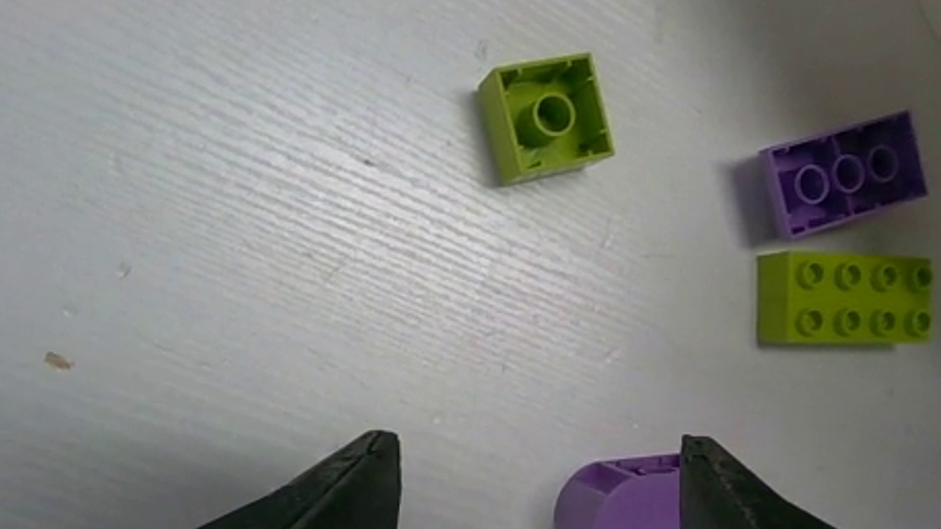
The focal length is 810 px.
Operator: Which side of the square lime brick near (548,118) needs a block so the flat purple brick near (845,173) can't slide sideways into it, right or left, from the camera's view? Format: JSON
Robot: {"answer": "right"}
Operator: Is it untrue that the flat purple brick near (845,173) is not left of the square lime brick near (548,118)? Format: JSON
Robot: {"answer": "no"}
